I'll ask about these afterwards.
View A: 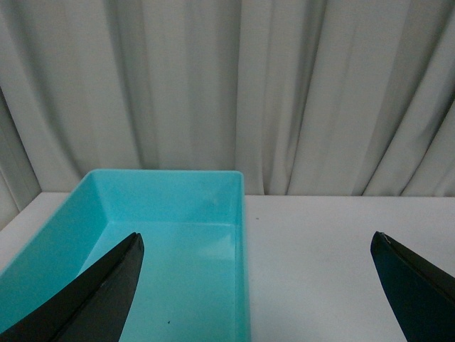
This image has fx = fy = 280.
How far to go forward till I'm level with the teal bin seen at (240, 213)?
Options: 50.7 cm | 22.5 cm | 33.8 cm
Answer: 22.5 cm
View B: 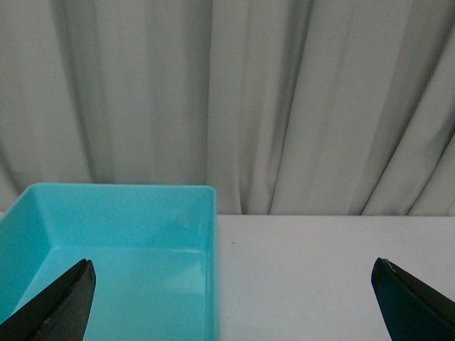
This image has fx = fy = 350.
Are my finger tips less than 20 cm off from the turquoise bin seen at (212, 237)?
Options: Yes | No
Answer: No
